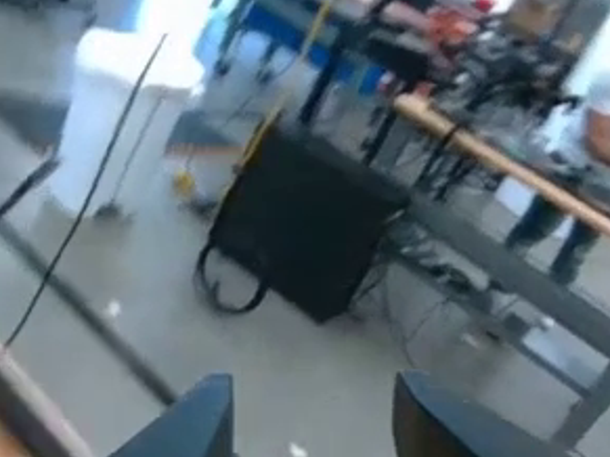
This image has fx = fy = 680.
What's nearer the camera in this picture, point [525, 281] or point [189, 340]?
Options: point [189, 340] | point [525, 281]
point [189, 340]
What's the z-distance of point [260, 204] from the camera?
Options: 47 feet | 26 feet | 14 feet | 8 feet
8 feet
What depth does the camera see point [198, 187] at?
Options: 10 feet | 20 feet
10 feet
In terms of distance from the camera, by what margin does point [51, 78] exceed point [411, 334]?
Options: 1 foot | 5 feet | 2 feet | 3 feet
2 feet
